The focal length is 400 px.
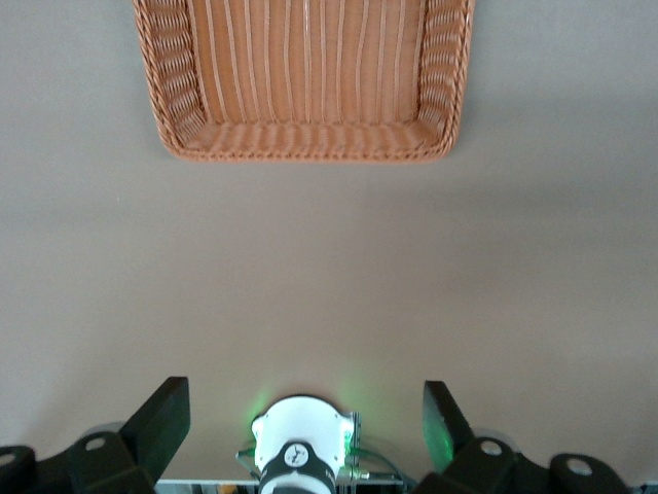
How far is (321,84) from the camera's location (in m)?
0.486

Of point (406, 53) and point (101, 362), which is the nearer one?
point (406, 53)

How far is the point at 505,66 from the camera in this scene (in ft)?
1.573

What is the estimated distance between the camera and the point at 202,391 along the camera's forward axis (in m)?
0.709

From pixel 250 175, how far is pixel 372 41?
0.741 feet

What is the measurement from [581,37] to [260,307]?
1.822ft

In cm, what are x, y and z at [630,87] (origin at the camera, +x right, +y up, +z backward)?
(37.0, 20.2, -49.0)

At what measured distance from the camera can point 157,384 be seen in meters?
0.702

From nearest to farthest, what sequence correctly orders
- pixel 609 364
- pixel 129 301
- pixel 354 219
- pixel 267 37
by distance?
pixel 267 37 < pixel 354 219 < pixel 129 301 < pixel 609 364

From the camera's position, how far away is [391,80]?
48.3 cm

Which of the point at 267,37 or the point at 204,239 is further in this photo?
the point at 204,239

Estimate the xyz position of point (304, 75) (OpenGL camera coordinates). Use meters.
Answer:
(-0.033, 0.213, -0.482)

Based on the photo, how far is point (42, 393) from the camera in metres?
0.713

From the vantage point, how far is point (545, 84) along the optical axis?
1.602ft

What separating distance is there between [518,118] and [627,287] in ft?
1.090

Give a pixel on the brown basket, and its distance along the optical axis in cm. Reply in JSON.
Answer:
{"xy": [165, 108], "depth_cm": 44.5}

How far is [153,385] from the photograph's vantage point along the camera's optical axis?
0.703 m

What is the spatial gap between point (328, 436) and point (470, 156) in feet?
1.659
